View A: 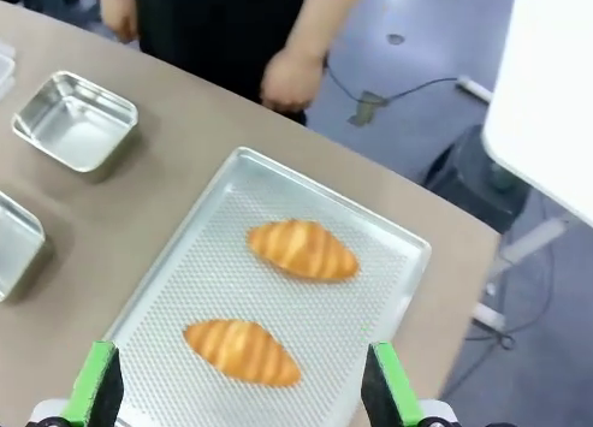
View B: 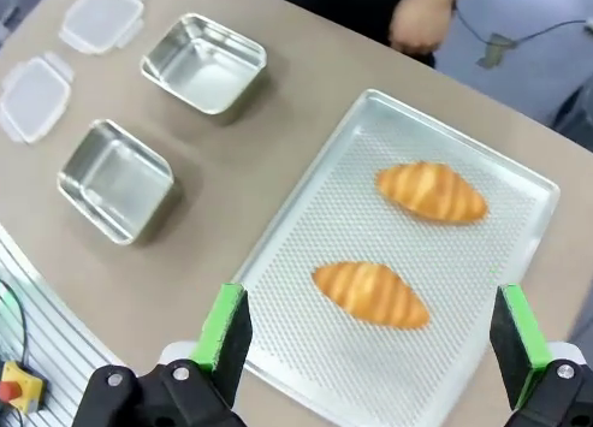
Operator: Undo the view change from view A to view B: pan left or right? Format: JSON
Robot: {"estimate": "right"}
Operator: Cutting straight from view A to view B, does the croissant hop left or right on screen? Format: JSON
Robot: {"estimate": "right"}
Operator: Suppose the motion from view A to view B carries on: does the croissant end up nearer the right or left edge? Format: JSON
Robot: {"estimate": "right"}
